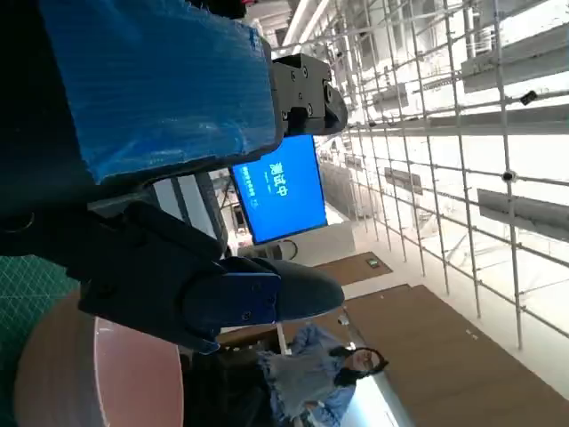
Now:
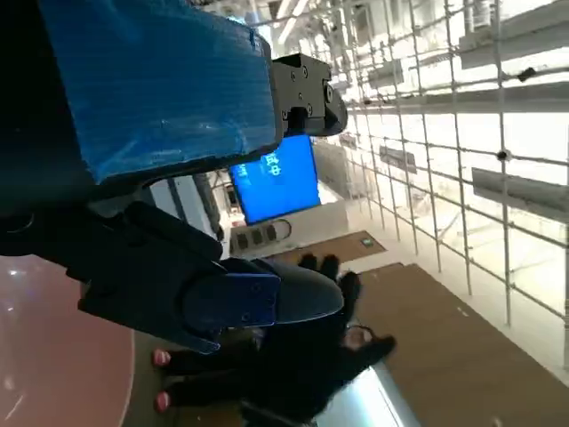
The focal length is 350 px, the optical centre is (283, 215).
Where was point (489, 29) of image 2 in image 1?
[490, 54]
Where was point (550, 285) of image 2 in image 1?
[562, 308]
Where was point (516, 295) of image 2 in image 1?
[527, 318]
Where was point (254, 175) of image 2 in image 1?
[262, 196]
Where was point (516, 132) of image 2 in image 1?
[520, 154]
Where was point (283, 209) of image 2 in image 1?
[289, 229]
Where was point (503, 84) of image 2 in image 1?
[506, 107]
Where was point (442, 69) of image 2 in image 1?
[445, 93]
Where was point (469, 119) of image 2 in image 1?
[474, 141]
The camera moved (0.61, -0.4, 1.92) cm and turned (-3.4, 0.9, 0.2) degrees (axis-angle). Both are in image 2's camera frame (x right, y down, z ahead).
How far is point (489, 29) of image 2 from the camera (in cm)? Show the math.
Same point in image 1: (490, 54)
Lens distortion: small
With the camera's turn undone = (490, 54) rotated by (3.4, -0.9, -0.2) degrees = (488, 29)
Shift in x = 488 - 489 = -1 px, too small to triangulate
Depth by eye ≈ 272.2 cm
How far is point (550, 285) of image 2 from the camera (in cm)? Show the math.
Same point in image 1: (562, 308)
Lens distortion: small
With the camera's turn undone = (562, 308) rotated by (3.4, -0.9, -0.2) degrees = (550, 284)
Shift in y = 284 - 285 = -1 px, too small to triangulate
Depth by eye ≈ 278.9 cm
